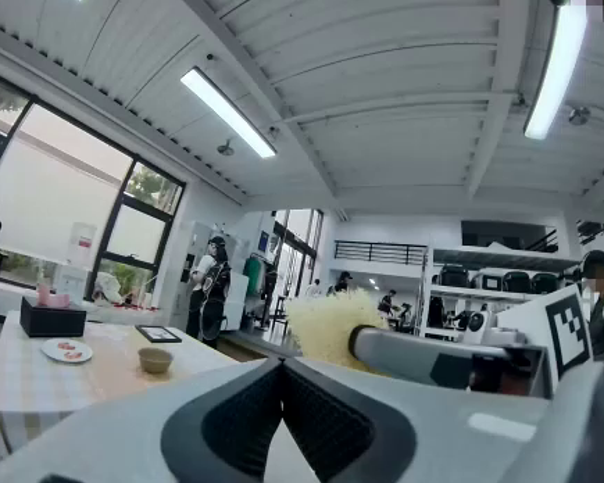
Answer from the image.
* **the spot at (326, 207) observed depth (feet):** 11.7
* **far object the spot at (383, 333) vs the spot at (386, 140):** spot at (386, 140)
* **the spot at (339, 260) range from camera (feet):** 16.7
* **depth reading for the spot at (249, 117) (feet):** 7.2
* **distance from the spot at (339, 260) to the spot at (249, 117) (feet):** 12.3
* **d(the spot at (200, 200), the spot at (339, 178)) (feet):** 7.9
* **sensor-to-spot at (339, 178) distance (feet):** 10.6
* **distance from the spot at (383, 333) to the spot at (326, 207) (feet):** 11.5
